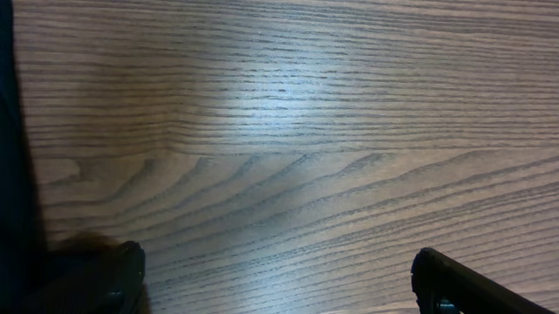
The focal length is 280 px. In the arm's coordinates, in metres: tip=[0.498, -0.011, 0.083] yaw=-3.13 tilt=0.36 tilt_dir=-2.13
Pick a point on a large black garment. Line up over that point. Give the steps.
Large black garment: pixel (20, 239)
Spot straight below the gripper: (251, 189)
Error right in the picture ≈ -0.120 m
Error up in the picture ≈ -0.017 m
Picture right, in the arm's axes = (cos(yaw), sin(yaw)) = (cos(-3.13), sin(-3.13)) = (-1.000, -0.012)
Picture up, in the arm's axes = (-sin(yaw), cos(yaw)) = (0.012, -1.000)
Move = error right × picture right + error up × picture up = -0.120 × (-1.000, -0.012) + (-0.017) × (0.012, -1.000) = (0.120, 0.018) m
Goal = tip + move = (0.498, -0.011) + (0.120, 0.018) = (0.618, 0.007) m
Length of the move = √(0.120² + 0.018²) = 0.121 m
Lined up before the move (within 0.02 m)? 0.121 ≥ 0.02, so no
